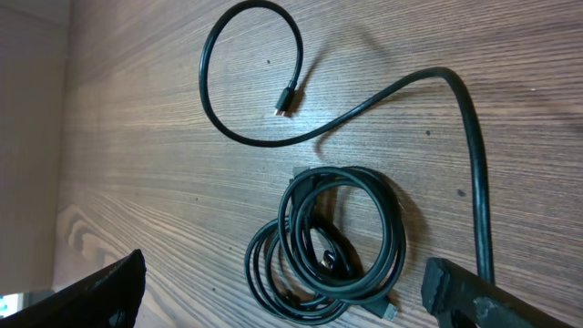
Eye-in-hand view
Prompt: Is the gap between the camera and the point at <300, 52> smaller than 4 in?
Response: no

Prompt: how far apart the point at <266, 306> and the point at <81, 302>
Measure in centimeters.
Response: 23.2 cm

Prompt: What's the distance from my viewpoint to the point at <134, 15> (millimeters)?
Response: 511 mm

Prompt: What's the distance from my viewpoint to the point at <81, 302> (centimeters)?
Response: 6.6 cm

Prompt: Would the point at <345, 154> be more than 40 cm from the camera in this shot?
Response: no

